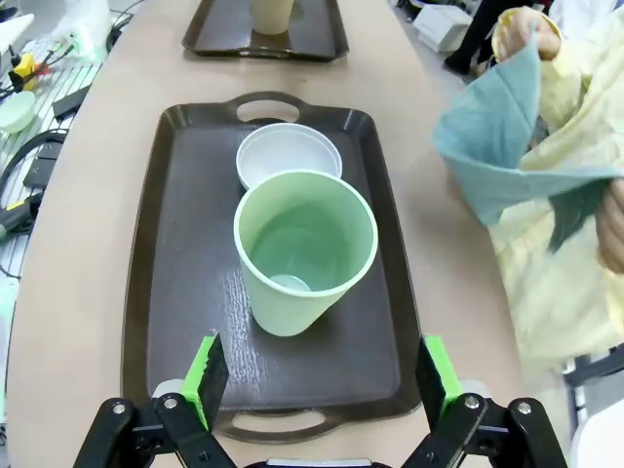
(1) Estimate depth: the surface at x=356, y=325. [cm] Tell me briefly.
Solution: The camera sees the surface at x=356, y=325 at a depth of 35.4 cm.
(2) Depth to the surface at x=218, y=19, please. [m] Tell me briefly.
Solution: From the viewpoint of this photo, the surface at x=218, y=19 is 0.580 m away.
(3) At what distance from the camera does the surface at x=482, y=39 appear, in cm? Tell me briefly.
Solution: The z-distance from the camera to the surface at x=482, y=39 is 193.9 cm.
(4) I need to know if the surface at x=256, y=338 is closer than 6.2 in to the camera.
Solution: No
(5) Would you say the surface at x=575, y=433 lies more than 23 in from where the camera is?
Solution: Yes
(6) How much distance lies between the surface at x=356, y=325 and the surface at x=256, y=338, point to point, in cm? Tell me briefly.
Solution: As the crow flies, the surface at x=356, y=325 to the surface at x=256, y=338 is 10.2 cm.
